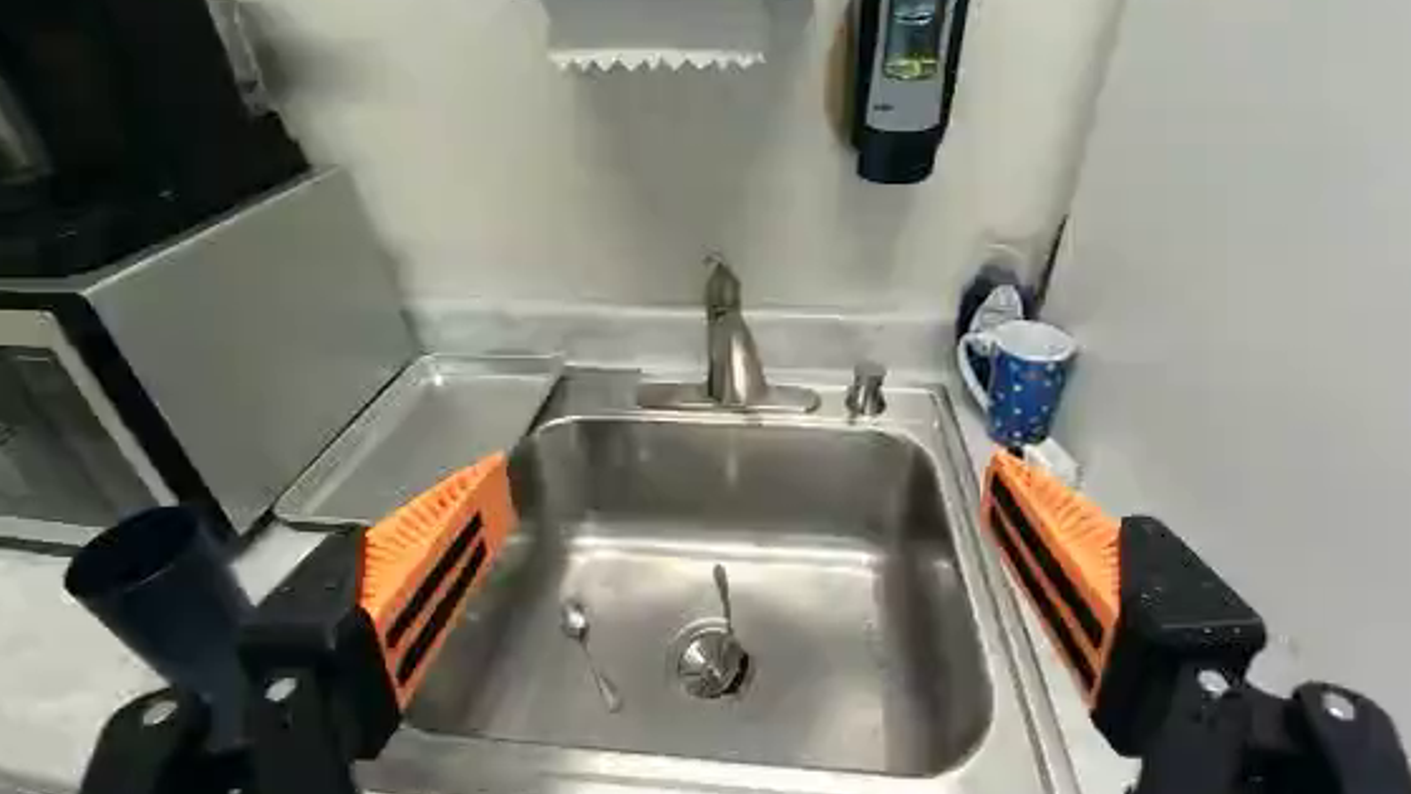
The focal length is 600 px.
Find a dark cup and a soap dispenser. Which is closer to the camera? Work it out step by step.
Dark cup: pixel (159, 583), depth ≈ 43.4 cm
Soap dispenser: pixel (918, 13), depth ≈ 60.0 cm
Compare the depths: 43.4 < 60.0
Closer to the camera: dark cup
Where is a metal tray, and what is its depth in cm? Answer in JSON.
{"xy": [429, 432], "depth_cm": 80.8}
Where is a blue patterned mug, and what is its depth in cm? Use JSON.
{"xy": [1026, 384], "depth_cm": 69.4}
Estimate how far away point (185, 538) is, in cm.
48.9
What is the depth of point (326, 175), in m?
0.734
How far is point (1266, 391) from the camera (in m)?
0.410
